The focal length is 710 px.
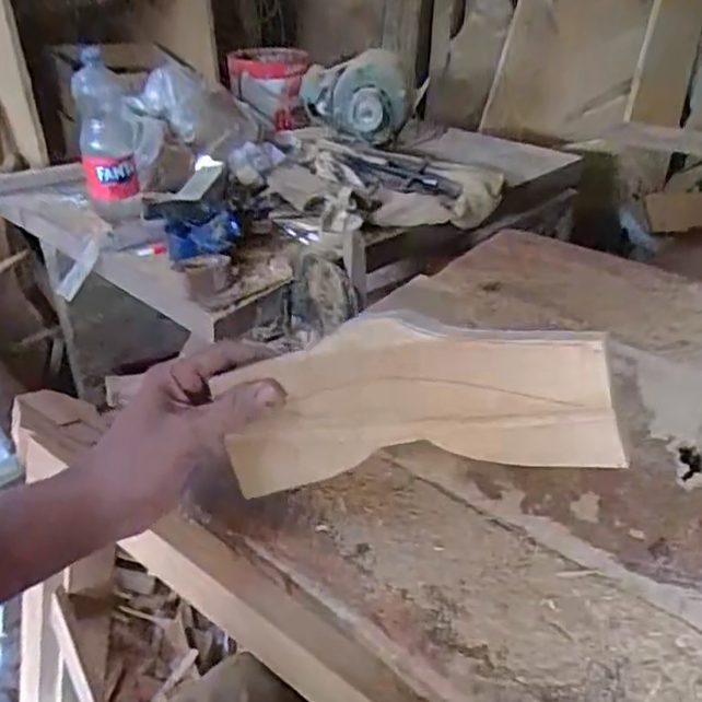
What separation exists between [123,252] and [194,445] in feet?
2.333

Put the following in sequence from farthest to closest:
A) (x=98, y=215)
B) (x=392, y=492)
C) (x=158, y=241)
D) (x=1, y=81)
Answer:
(x=1, y=81), (x=98, y=215), (x=158, y=241), (x=392, y=492)

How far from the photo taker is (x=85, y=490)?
0.439 metres

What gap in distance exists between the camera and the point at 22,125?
1.461 m

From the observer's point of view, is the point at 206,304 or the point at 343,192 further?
the point at 343,192

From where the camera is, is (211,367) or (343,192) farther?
(343,192)

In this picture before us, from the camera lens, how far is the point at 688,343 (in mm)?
609

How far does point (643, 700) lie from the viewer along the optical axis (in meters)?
0.373

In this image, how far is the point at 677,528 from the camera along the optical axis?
0.450m

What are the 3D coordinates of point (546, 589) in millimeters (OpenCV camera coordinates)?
(118, 145, 429)

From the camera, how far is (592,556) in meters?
0.440

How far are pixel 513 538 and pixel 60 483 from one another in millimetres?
289

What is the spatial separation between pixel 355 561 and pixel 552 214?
3.612ft

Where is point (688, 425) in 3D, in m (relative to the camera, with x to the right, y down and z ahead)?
(0.252, 0.056, 0.528)

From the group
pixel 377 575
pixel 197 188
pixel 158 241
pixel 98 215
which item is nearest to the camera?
pixel 377 575

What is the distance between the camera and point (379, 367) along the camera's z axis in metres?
0.410

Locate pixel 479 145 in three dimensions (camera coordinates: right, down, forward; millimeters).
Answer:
(261, -416, 1436)

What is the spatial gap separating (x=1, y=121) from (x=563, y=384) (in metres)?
1.505

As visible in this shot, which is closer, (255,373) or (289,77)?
(255,373)

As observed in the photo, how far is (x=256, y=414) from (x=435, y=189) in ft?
2.948

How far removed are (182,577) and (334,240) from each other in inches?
22.40

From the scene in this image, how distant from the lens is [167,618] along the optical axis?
1325 millimetres

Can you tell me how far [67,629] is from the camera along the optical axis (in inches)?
35.94
